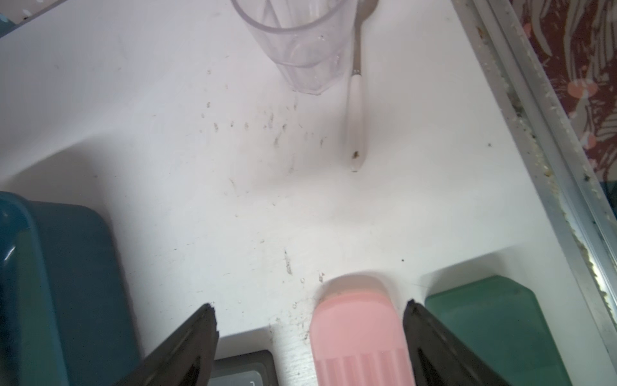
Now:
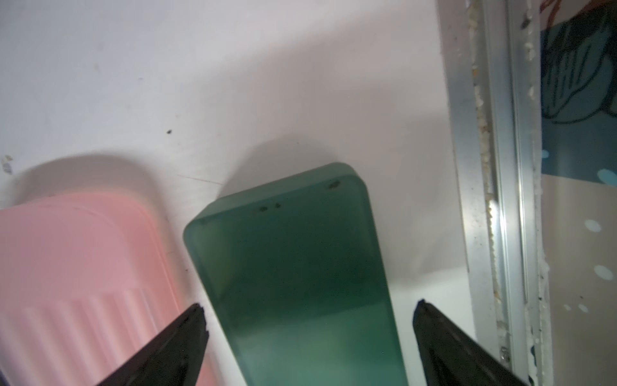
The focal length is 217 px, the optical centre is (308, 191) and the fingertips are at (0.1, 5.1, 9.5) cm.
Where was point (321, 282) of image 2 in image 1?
[514, 350]
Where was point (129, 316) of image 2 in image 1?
[392, 366]
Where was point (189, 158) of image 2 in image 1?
[411, 273]
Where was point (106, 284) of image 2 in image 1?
[380, 344]
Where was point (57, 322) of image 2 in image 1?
[353, 367]
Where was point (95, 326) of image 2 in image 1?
[373, 372]
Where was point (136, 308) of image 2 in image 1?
[396, 361]
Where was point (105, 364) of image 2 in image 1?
out of view
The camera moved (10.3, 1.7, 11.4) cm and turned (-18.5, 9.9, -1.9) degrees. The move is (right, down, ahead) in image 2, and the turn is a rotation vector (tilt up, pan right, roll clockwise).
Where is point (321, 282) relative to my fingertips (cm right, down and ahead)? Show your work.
Same point in image 1: (514, 350)
Lens distortion: small
Without the rotation = (514, 350) rotated by (18.5, -9.9, 1.9) degrees = (427, 253)
Parallax in x = 427 - 321 = 106 px
Pixels from centre = 427 - 308 = 119 px
Depth = (focal length · move right - pixels from centre · move ahead) / parallax = (217 · 10.3 - 119 · 11.4) / 106 = (2235.1 - 1356.6) / 106 = 878.5 / 106 = 8.3 cm
Right of the camera ≈ 0.5 cm
Down from the camera ≈ 3.3 cm
Offset = (right, down, depth) - fingertips = (0.5, 3.3, 8.3) - (0.1, 5.1, 9.5) = (0.4, -1.8, -1.2) cm
Would closing now pinch that exact spot? no
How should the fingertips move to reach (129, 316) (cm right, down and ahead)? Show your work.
Same point in image 1: (392, 366)
Lens distortion: small
Without the rotation = (392, 366) rotated by (18.5, -9.9, 1.9) degrees = (337, 269)
Parallax in x = 337 - 129 = 208 px
Pixels from centre = 337 - 308 = 29 px
Depth = (focal length · move right - pixels from centre · move ahead) / parallax = (217 · 10.3 - 29 · 11.4) / 208 = (2235.1 - 330.6) / 208 = 1904.5 / 208 = 9.2 cm
Right of the camera ≈ -7.6 cm
Down from the camera ≈ 5.0 cm
Offset = (right, down, depth) - fingertips = (-7.6, 5.0, 9.2) - (0.1, 5.1, 9.5) = (-7.7, -0.1, -0.3) cm
Would closing now pinch that exact spot? no
